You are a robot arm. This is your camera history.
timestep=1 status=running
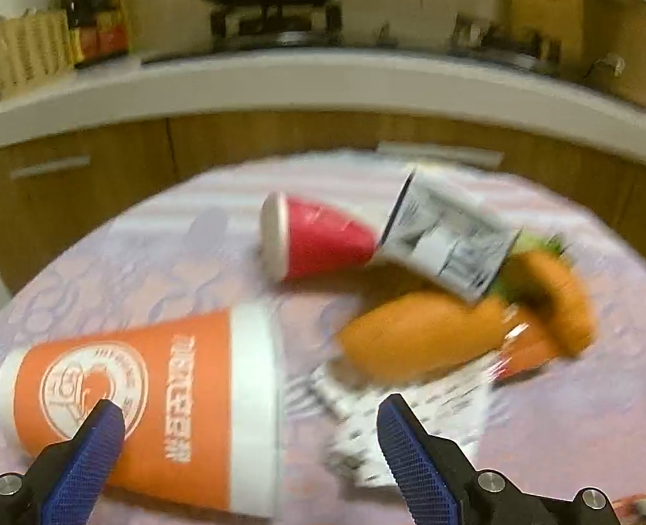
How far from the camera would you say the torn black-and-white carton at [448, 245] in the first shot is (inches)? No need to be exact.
~7 inches
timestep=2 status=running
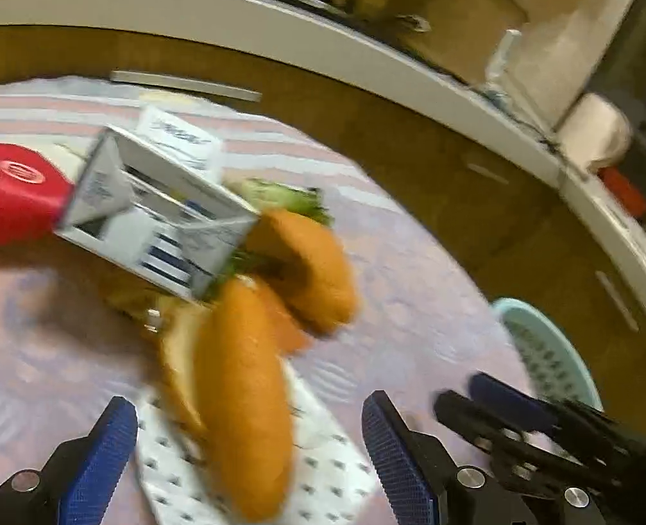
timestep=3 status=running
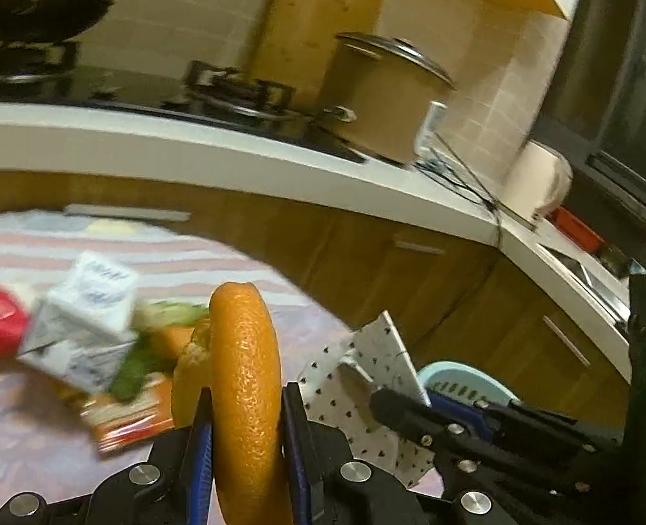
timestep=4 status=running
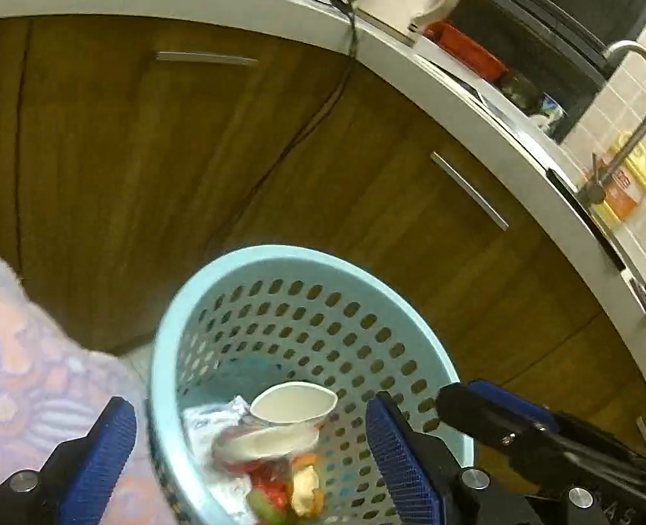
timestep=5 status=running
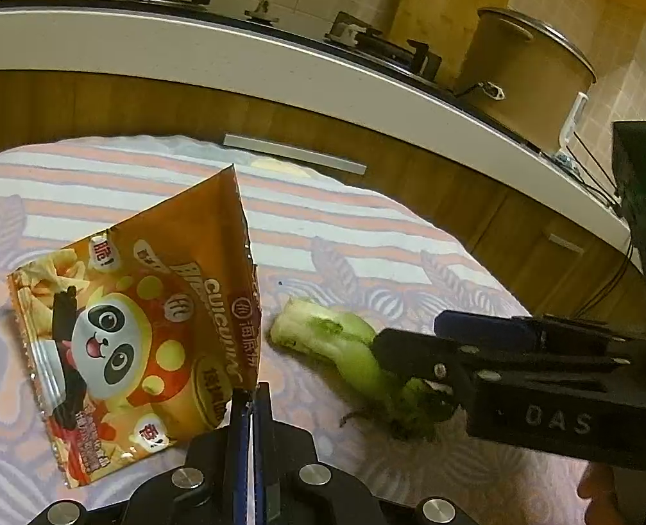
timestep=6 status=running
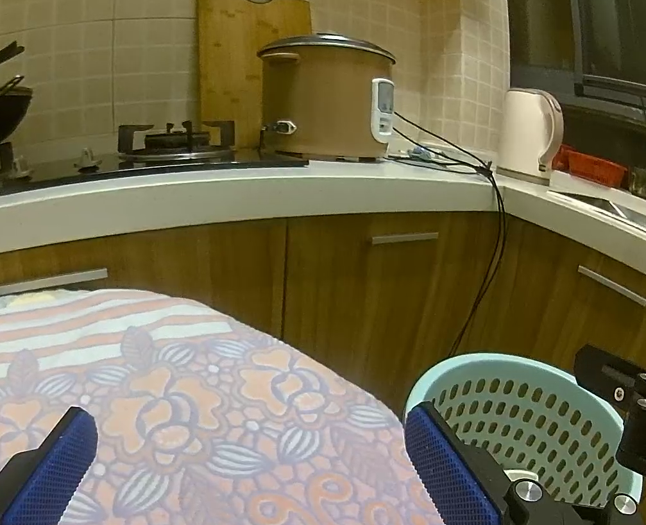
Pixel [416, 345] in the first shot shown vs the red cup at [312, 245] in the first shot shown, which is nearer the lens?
pixel [416, 345] in the first shot shown
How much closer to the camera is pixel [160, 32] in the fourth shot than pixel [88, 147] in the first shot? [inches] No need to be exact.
4 inches
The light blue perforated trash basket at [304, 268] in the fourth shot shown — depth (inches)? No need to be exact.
~14 inches
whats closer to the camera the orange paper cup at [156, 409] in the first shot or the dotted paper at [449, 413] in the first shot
the orange paper cup
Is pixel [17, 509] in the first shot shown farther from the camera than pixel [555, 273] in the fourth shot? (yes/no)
no
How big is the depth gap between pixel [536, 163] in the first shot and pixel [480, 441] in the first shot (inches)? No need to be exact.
~10 inches
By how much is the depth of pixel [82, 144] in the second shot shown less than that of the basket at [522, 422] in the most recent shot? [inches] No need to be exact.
8 inches
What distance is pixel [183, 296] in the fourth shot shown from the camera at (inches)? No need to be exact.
~10 inches
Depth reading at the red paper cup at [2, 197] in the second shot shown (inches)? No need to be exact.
~5 inches
